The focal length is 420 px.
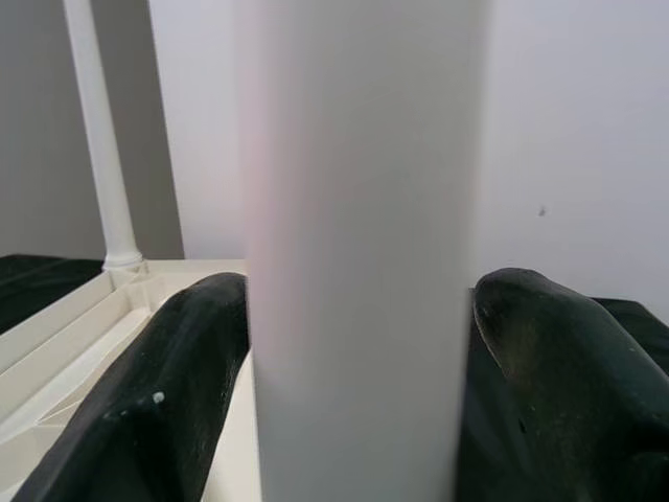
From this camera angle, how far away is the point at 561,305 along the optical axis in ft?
0.231

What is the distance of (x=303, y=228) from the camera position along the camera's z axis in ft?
0.222

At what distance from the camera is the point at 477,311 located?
0.327ft

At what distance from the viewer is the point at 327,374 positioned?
0.070m

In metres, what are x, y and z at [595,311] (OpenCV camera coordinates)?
(0.044, 0.011, 0.071)

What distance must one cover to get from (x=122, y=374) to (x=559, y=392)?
6.6cm

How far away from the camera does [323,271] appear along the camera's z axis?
0.068 m

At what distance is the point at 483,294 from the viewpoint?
0.309ft

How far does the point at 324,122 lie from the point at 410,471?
0.065 metres

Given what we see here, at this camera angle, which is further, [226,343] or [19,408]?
[19,408]

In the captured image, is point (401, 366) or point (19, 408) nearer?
point (401, 366)

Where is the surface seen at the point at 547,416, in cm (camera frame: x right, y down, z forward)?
(3.5, 2.8, 6.9)

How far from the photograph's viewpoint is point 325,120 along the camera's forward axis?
0.207 feet

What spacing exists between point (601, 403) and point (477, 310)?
0.042m

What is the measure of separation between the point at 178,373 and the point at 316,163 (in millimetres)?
37

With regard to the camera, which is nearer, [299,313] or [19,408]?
[299,313]

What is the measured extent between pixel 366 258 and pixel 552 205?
1.480ft

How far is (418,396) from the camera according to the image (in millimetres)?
77

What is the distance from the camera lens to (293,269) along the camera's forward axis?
0.230ft

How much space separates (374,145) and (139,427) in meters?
0.052

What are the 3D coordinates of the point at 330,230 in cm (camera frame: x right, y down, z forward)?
(-0.1, -0.3, 6.6)
